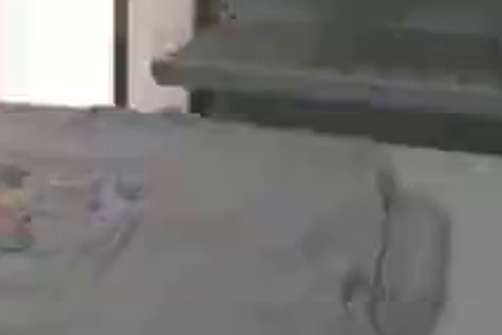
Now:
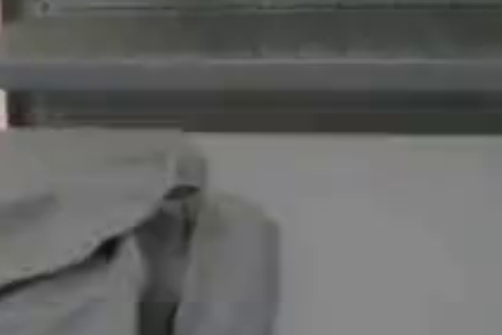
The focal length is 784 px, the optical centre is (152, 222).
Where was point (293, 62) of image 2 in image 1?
[459, 91]
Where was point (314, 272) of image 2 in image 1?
[476, 248]
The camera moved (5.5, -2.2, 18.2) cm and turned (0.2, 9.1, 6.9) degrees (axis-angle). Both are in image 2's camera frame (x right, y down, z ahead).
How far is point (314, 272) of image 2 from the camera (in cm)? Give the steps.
In image 1: (476, 248)
Lens distortion: small
With the camera's turn undone = (476, 248) rotated by (-0.2, -9.1, -6.9) degrees = (339, 219)
Parallax in y = 219 - 272 = -53 px
Pixels from centre = 219 - 222 = -3 px
Depth = (focal length * move down - pixels from centre * move ahead) / parallax = (784 * (-2.2) - (-3) * 18.2) / (-53) = (-1724.8 - (-54.6)) / (-53) = -1670.2 / (-53) = 31.5 cm
